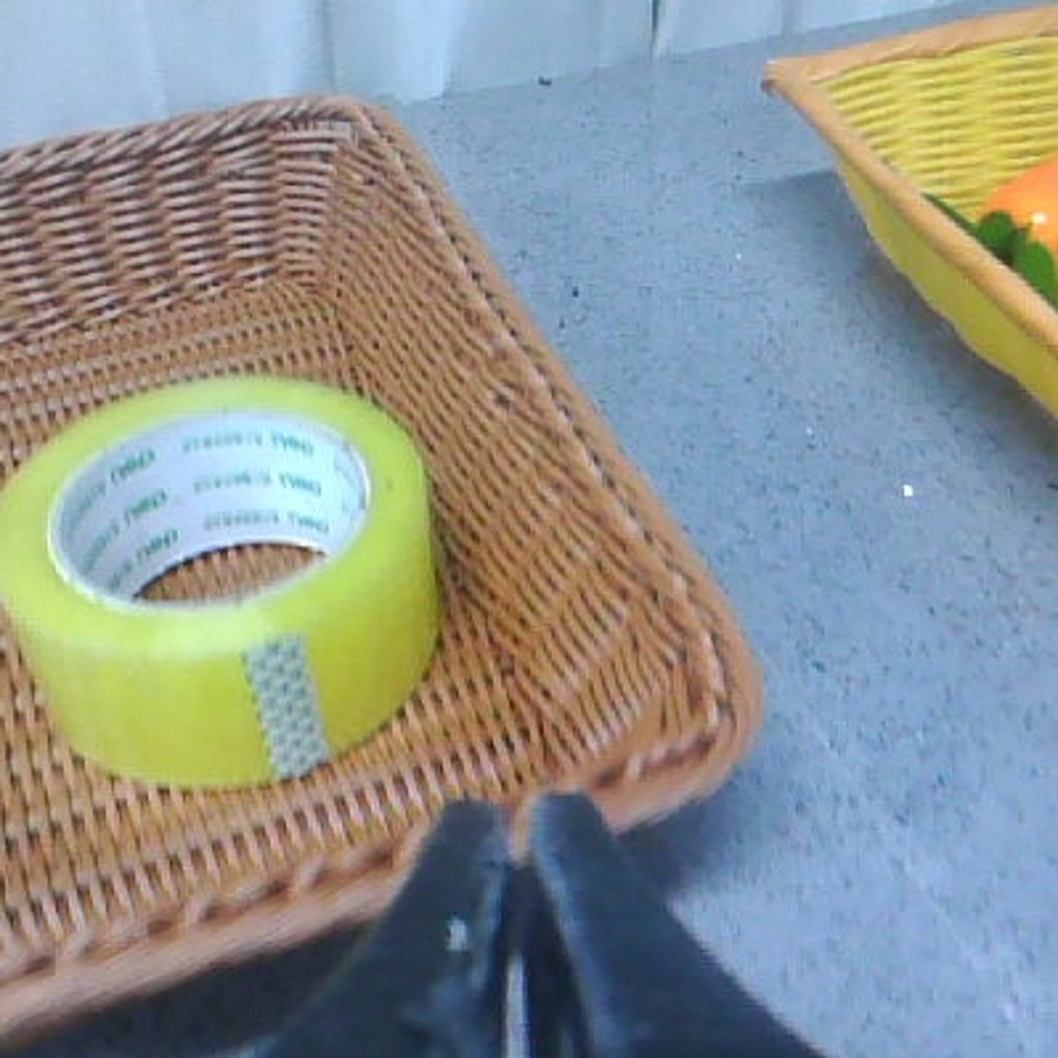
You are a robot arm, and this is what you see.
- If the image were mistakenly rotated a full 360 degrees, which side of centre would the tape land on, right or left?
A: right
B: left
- B
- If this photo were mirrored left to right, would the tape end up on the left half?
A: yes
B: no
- B
